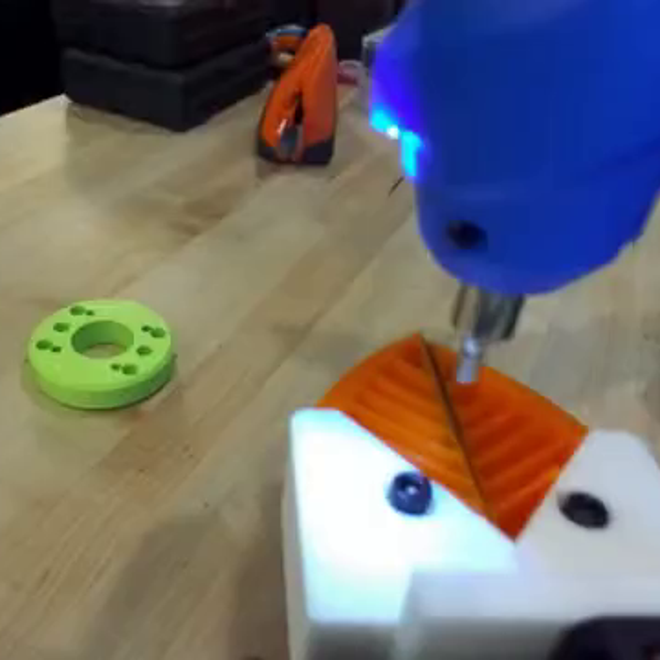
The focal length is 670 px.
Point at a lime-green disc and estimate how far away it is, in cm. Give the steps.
Position in the image: (101, 354)
Opposite edges: (28, 354), (173, 354)
Span in pixels = 173 − 28 = 145 px
True span ≈ 8.6 cm
Distance from the camera = focal length × true span ÷ span in pixels = 670 × 8.6 ÷ 145 = 39.7 cm
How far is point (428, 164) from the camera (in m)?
0.105
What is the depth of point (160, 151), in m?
0.699
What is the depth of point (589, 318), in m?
0.515
